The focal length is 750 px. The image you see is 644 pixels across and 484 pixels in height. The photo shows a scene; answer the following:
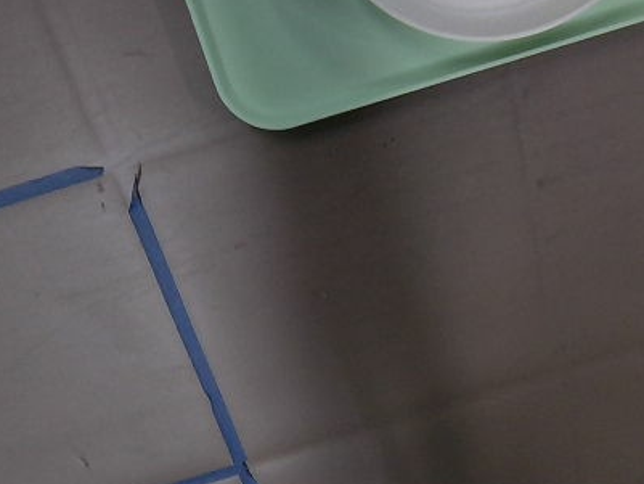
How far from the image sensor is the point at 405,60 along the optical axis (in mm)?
441

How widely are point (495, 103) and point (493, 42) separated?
3.7 cm

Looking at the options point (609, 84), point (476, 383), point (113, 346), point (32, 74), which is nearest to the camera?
point (32, 74)

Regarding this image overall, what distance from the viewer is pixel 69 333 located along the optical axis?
0.489m

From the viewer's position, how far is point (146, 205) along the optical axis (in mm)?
461

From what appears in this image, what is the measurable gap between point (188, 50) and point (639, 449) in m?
0.448

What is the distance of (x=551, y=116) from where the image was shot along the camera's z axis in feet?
1.527

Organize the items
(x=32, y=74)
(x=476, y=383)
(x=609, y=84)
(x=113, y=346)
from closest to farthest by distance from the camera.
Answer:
(x=32, y=74) < (x=609, y=84) < (x=113, y=346) < (x=476, y=383)

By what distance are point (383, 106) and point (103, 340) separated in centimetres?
23.4

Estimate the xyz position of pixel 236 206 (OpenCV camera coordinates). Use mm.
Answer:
(-53, -22, 468)

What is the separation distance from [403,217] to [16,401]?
28.5 cm

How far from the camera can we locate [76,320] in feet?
1.592

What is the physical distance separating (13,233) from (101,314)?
0.073 meters

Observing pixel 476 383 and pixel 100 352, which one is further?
pixel 476 383

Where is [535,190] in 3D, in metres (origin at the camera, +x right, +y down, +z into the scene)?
(0.138, -0.033, 0.483)

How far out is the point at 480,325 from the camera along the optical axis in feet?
1.703

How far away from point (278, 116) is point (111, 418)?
0.789 feet

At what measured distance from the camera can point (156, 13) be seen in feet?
1.376

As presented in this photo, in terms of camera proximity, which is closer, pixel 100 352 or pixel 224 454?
pixel 100 352

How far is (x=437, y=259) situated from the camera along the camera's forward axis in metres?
0.496

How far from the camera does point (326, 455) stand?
55.0 cm

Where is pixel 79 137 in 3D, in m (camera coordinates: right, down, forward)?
(-0.141, -0.061, 0.441)

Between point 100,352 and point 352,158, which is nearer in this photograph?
point 352,158
